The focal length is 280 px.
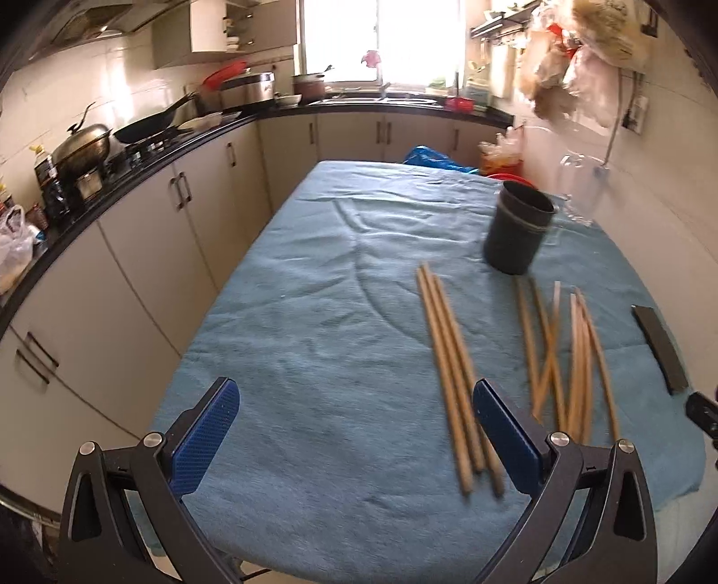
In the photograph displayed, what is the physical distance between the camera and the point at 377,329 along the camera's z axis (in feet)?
0.84

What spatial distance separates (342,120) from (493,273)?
132.9cm

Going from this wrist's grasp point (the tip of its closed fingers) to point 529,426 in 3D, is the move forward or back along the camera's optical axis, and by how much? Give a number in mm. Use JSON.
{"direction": "back", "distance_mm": 61}

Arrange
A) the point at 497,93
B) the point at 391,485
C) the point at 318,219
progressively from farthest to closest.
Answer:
the point at 497,93 > the point at 318,219 > the point at 391,485

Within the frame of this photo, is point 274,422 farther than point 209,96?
No

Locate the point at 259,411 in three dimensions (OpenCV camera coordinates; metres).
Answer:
(-0.075, 0.087, 0.192)

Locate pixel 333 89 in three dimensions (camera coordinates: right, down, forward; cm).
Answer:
(-16.9, -149.3, 154.7)

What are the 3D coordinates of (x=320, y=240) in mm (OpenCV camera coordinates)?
(-48, -78, 357)

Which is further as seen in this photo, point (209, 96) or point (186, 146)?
point (209, 96)

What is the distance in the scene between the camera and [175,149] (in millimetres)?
765

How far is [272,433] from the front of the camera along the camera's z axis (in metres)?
0.18

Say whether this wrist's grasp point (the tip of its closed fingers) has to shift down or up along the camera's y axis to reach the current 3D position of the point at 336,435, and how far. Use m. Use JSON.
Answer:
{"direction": "down", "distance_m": 0.063}

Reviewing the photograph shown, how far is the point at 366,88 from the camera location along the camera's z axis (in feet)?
5.06

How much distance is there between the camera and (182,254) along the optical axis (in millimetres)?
910

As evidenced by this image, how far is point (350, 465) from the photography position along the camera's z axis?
16.6cm

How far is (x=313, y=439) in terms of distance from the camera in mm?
180

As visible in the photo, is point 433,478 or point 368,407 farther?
point 368,407

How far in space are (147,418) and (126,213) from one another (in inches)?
27.22

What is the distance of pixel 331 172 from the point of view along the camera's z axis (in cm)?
54.8

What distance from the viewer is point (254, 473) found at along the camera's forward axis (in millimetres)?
158

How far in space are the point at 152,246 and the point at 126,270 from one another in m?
0.14

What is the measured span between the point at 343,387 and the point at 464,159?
4.933 feet

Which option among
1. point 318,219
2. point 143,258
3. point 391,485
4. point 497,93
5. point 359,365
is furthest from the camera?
point 497,93

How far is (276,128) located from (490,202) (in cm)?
134.5

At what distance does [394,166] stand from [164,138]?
1.07 metres

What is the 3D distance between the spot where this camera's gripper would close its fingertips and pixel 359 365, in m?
0.10

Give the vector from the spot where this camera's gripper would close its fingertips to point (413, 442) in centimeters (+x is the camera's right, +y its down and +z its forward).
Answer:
(4.1, 6.8, 4.7)
